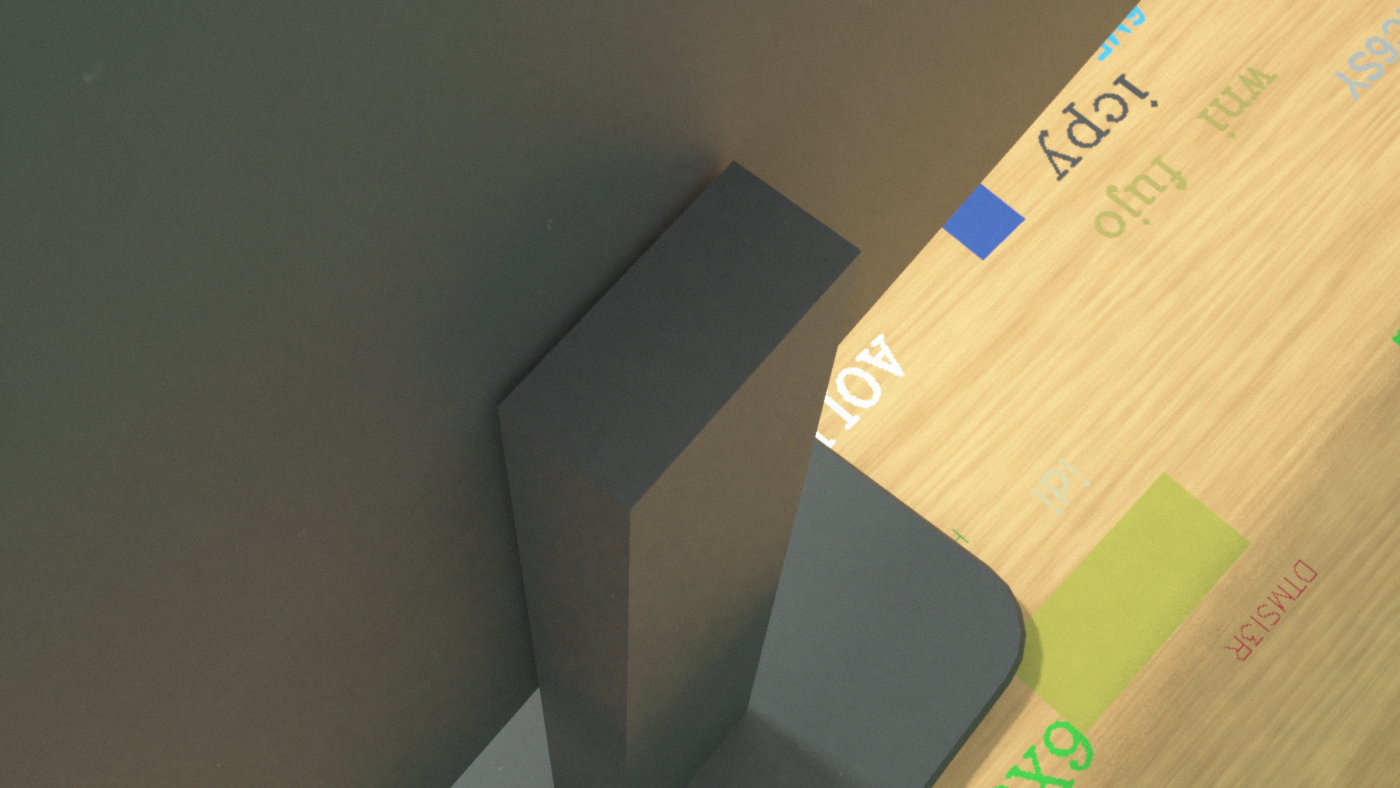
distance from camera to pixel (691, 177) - 10.7 inches.
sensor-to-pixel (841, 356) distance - 22.7 inches.
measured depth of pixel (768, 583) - 15.8 inches.
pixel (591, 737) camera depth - 15.6 inches.
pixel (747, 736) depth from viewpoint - 20.2 inches.
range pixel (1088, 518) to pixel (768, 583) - 7.4 inches.
